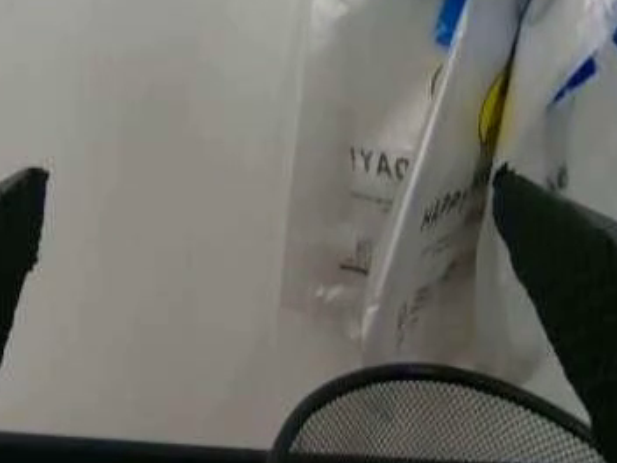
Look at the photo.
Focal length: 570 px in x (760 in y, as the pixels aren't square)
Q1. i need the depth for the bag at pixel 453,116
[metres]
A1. 0.412 m

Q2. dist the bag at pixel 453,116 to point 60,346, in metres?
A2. 0.389 m

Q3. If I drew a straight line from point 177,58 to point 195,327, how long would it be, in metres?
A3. 0.197 m

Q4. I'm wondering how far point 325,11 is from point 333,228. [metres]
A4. 0.140 m

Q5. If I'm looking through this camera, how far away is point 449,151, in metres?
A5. 0.422 m

